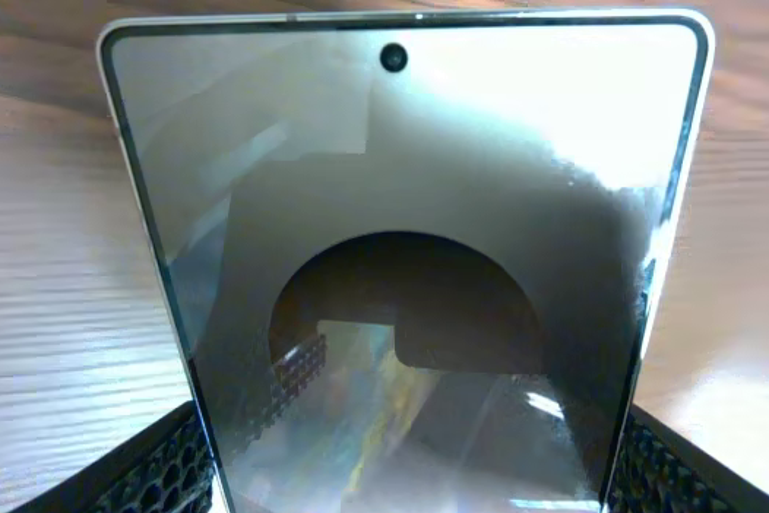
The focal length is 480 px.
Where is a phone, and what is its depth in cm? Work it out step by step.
Location: (408, 168)
Opposite edges: (160, 272), (667, 265)
Span in the image = sqrt((667 - 160)^2 + (272 - 265)^2) = 507 px
Actual span ≈ 8.1 cm
Distance from the camera = focal length * actual span / span in the image = 480 * 8.1 / 507 = 7.7 cm
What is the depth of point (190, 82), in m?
0.07
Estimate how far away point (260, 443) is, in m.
0.09
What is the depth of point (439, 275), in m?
0.08
